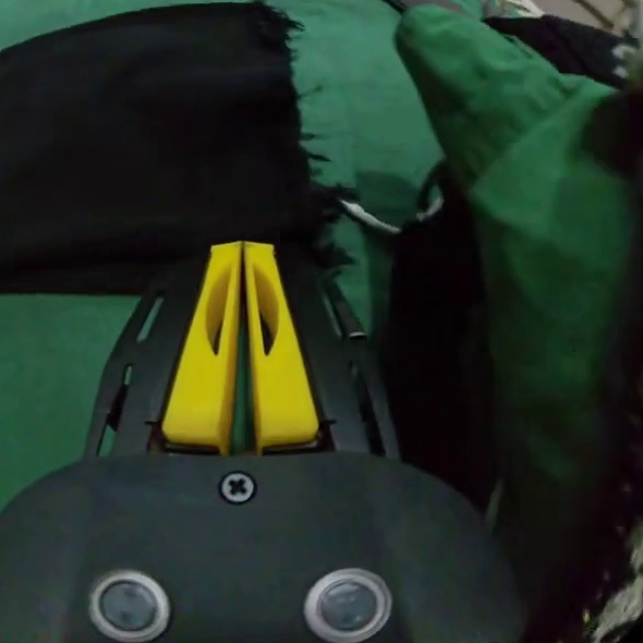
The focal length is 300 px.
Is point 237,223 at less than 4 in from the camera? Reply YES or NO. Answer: NO
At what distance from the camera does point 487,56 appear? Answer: 3.2 in
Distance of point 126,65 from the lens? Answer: 5.9 in
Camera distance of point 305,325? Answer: 3.4 in
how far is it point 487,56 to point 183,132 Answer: 7.5 in
